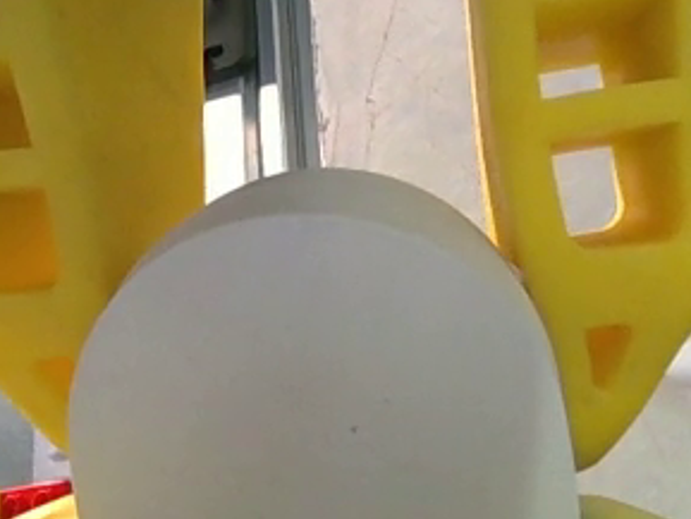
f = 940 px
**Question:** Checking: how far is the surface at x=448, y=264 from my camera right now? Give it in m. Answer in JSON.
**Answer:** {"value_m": 0.068}

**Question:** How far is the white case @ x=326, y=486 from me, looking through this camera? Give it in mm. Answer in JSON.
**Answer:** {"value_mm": 71}

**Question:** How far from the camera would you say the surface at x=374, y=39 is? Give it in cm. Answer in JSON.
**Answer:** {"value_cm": 39.4}

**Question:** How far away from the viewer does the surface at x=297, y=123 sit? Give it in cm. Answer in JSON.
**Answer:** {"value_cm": 40.0}

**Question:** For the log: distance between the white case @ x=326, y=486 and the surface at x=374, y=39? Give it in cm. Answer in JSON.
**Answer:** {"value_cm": 34.2}

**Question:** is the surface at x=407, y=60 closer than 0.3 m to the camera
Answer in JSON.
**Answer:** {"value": false}

